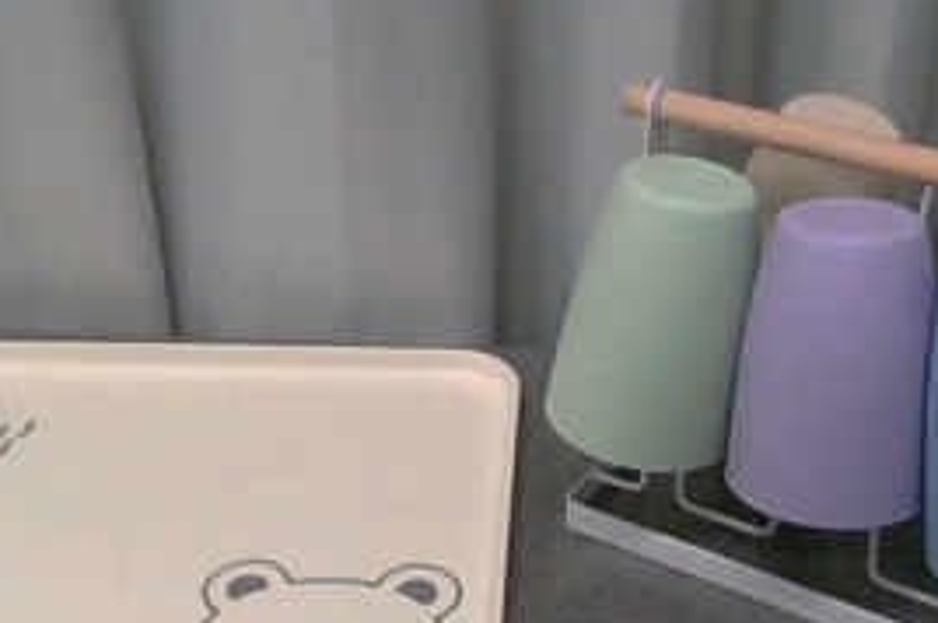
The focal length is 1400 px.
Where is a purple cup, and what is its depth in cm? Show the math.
Pixel: (831, 386)
Endpoints: (819, 525), (845, 197)
Apparent span = √((845 - 819)² + (525 - 197)²) = 329 px
Actual span ≈ 11.8 cm
Depth = focal length × actual span / apparent span = 1400 × 11.8 / 329 = 50.2 cm
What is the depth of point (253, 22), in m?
0.667
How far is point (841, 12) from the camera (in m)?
0.667
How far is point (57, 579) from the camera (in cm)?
58.2
